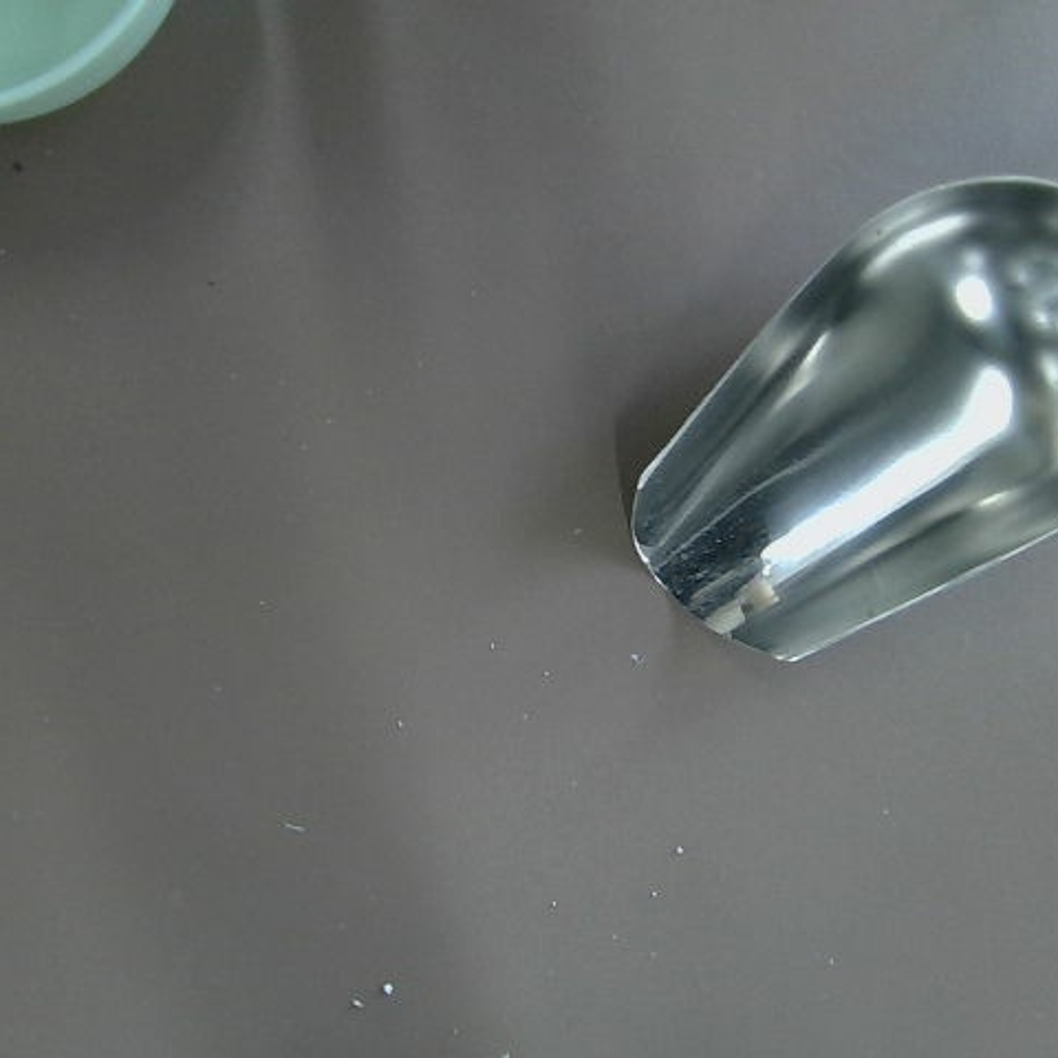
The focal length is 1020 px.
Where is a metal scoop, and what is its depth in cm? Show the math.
Location: (946, 397)
Edge pixels: (840, 249), (996, 561)
Apparent span = √((996 - 840)² + (561 - 249)²) = 349 px
Real span ≈ 9.7 cm
Depth = focal length × real span / apparent span = 1020 × 9.7 / 349 = 28.3 cm
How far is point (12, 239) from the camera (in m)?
0.30
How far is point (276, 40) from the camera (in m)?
0.29
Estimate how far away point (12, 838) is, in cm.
31.8
